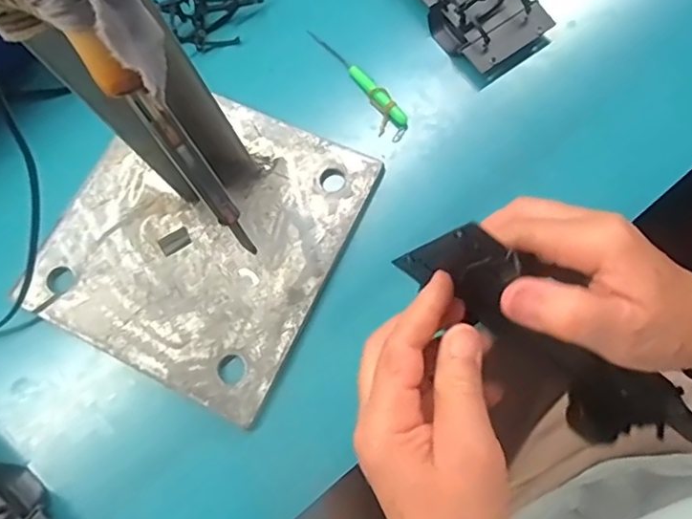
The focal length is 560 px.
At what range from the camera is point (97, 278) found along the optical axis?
39.9cm

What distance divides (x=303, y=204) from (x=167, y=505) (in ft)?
0.67

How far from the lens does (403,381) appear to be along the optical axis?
267 millimetres

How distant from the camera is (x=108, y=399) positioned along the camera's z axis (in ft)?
1.25

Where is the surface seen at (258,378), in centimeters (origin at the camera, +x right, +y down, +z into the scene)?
(-5.4, 7.3, 36.4)

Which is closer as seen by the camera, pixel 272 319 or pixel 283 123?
pixel 272 319

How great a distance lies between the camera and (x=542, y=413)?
0.48m

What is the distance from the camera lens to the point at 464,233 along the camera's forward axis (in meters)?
0.27

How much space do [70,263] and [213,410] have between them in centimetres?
14.8

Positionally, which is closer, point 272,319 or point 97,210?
point 272,319

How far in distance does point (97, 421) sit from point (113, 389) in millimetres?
20

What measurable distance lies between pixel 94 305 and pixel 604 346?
1.048 ft

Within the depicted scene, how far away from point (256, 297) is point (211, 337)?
3.8cm

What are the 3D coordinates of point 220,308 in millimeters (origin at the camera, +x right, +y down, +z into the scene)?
(-82, 30, 381)

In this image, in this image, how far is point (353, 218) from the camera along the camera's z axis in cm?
38.6

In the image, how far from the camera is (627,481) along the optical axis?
1.292 ft

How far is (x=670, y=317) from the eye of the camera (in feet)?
0.84

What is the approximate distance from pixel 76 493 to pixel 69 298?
12.2cm

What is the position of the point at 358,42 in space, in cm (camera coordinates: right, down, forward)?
(1.1, -17.3, 42.8)

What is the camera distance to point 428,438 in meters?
0.26
